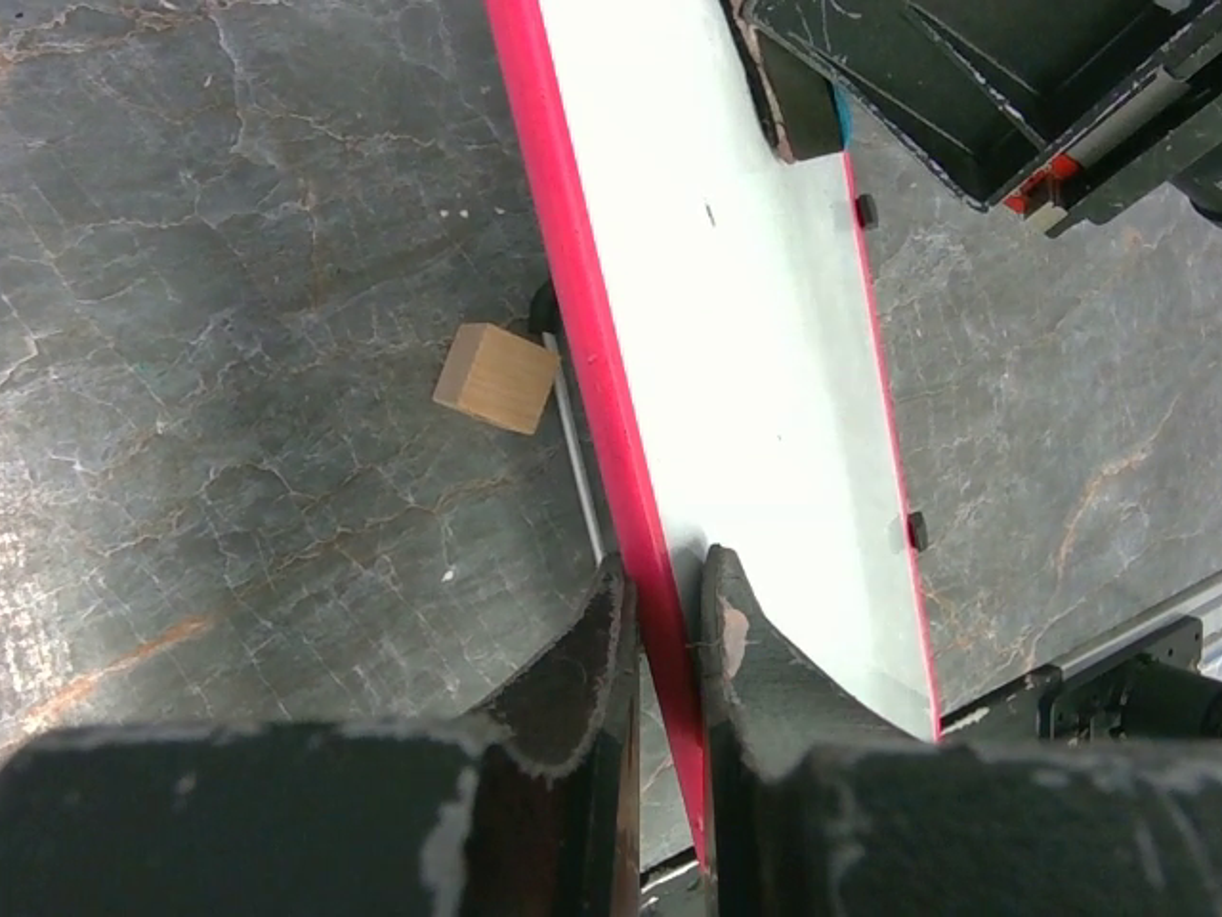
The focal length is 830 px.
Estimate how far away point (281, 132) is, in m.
0.261
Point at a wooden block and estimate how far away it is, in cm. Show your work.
Position in the image: (499, 373)
Edges: (447, 356), (548, 396)
Size in pixels = √((548 - 447)² + (396 - 356)²) = 109 px
Physical size ≈ 3.8 cm
Depth = focal length × physical size / size in pixels = 830 × 3.8 / 109 = 28.9 cm
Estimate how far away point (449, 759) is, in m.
0.034
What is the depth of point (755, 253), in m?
0.190
